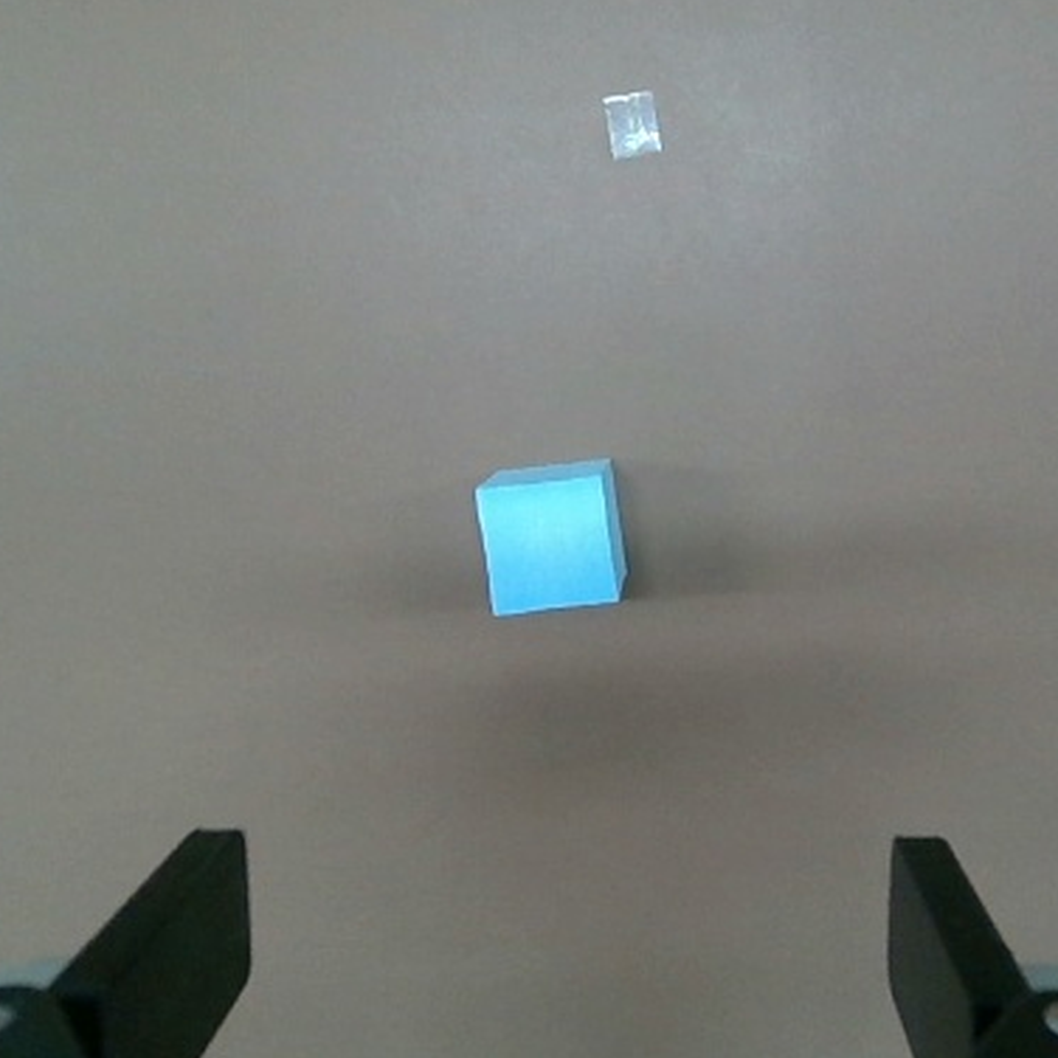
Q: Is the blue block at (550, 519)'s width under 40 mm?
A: No.
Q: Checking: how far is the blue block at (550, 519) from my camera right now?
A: Approx. 49.2 cm.
